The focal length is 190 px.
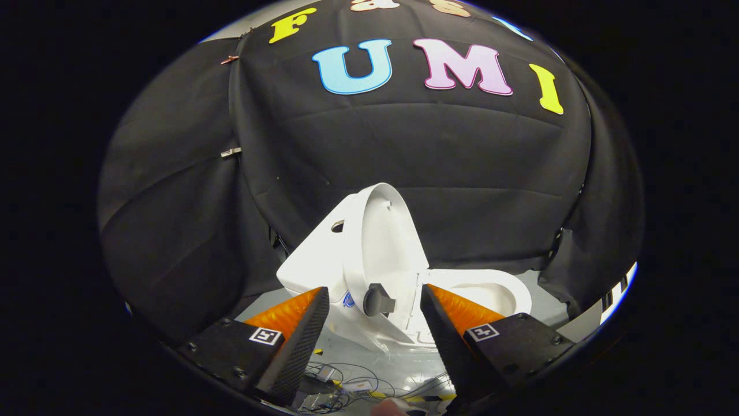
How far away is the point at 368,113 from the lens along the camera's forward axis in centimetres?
63.3

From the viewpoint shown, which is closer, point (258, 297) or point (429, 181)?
point (429, 181)

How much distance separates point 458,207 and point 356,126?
58.6cm

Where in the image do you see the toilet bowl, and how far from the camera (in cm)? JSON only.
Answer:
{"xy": [491, 291], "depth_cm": 53.7}

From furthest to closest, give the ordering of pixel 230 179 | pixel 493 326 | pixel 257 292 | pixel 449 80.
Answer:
1. pixel 257 292
2. pixel 230 179
3. pixel 449 80
4. pixel 493 326

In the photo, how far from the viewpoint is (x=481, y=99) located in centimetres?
49.7

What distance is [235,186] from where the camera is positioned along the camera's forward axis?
792 millimetres

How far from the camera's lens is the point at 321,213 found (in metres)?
0.948

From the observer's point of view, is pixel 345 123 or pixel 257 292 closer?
pixel 345 123

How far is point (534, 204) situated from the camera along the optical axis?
2.238ft

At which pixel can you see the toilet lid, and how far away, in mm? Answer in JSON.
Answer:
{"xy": [384, 242], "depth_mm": 454}

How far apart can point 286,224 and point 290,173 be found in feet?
1.059

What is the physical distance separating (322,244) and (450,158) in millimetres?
610

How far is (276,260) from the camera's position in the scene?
103.3cm

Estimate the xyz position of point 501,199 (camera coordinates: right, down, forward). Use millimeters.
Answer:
(577, -87, 719)

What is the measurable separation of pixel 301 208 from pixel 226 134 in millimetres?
646

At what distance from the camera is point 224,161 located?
0.691m

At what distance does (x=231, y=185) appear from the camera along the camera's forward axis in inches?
30.01

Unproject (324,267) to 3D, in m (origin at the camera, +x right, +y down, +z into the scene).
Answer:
(-0.083, 0.098, 0.295)
